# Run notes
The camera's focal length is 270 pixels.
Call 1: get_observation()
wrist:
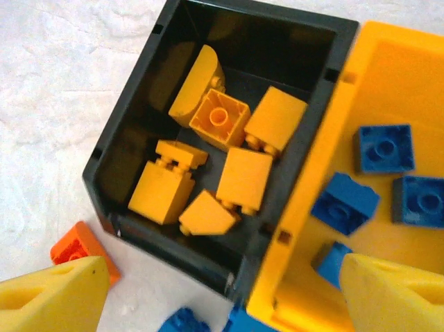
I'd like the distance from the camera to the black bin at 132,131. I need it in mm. Depth: 183 mm.
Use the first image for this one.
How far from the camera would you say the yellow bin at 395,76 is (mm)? 159 mm, roughly.
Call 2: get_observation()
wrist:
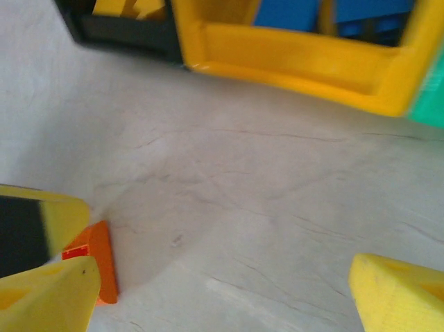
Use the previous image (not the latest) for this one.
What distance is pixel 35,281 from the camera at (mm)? About 72 mm from the camera.
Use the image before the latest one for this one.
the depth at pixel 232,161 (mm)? The camera is 193 mm from pixel 232,161.
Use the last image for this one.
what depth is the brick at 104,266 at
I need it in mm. I'd say 209 mm.
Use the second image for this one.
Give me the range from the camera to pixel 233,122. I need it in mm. The camera is 187 mm from pixel 233,122.
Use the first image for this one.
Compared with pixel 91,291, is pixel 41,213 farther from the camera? Yes
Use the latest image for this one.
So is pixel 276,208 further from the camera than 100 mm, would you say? Yes
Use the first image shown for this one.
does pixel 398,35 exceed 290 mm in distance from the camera No
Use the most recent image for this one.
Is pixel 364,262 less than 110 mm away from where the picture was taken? Yes
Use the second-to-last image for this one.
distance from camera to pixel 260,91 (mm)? Estimated at 233 mm.
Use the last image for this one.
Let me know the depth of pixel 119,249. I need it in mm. It's 216 mm away.
